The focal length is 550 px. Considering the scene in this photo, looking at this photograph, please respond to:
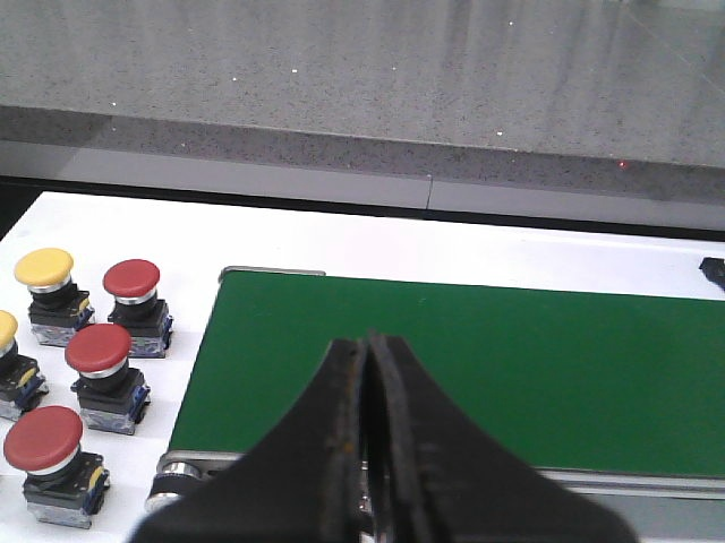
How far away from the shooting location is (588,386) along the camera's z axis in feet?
1.174

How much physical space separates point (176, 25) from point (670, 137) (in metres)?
0.629

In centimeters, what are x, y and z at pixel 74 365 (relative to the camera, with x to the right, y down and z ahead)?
(-17.5, 7.2, 33.8)

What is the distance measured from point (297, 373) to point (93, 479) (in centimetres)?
13.0

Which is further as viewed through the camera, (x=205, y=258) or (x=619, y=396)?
(x=205, y=258)

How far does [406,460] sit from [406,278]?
46.5cm

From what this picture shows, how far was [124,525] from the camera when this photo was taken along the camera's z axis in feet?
1.117

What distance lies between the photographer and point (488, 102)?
2.091 feet

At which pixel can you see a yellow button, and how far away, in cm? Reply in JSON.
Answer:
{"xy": [43, 267], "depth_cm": 39.8}

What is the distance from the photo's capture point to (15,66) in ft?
2.012

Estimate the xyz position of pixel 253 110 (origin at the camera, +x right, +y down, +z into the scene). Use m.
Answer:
(-0.114, -0.140, 0.573)

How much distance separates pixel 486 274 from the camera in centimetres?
54.7

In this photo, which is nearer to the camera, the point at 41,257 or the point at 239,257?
the point at 41,257

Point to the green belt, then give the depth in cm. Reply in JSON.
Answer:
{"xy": [476, 362], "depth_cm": 36.7}

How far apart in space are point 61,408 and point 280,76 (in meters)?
0.451

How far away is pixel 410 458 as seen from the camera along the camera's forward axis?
0.068m

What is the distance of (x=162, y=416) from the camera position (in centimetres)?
39.7

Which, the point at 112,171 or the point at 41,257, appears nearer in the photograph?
the point at 41,257

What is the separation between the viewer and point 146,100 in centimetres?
57.3
